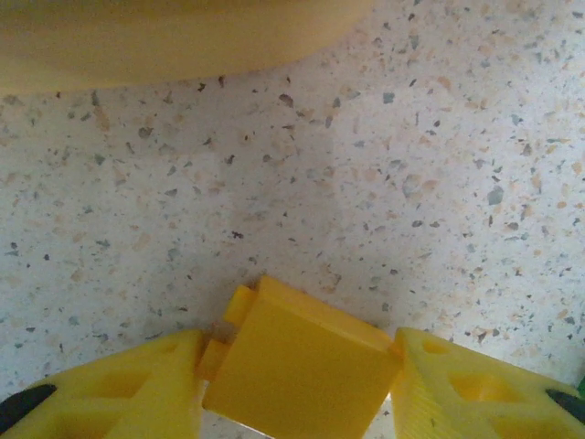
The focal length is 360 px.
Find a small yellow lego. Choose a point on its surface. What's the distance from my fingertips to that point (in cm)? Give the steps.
Where the fingertips would meet: at (297, 349), depth ≈ 9.3 cm
Small yellow lego: at (305, 370), depth ≈ 8.3 cm
Ahead = object depth − fingertip depth = 8.3 − 9.3 = -1.0 cm
Right of the fingertips ≈ 0.2 cm
Down from the fingertips ≈ 0.1 cm
Total distance = √(ahead² + right² + down²) = √((-1.0)² + 0.2² + 0.1²) = 1.0 cm
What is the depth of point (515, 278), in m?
0.10
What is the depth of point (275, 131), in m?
0.09
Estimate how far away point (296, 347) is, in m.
0.08
